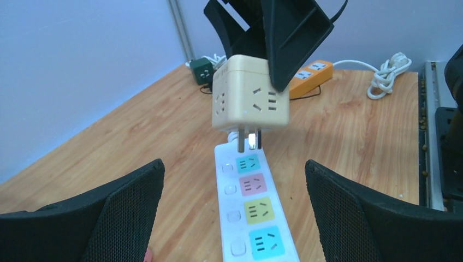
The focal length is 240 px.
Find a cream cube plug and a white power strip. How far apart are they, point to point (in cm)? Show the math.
Cream cube plug: at (249, 106), depth ≈ 18.6 cm
White power strip: at (256, 233), depth ≈ 26.6 cm
Offset across the image ≈ 13.5 cm
Depth offset = 26.6 − 18.6 = 8.0 cm
Straight-line distance = √(offset across the image² + depth offset²) = √(13.5² + 8.0²) = 15.7 cm
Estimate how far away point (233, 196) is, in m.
0.31
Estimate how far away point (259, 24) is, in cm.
25.4
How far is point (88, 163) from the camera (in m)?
0.49
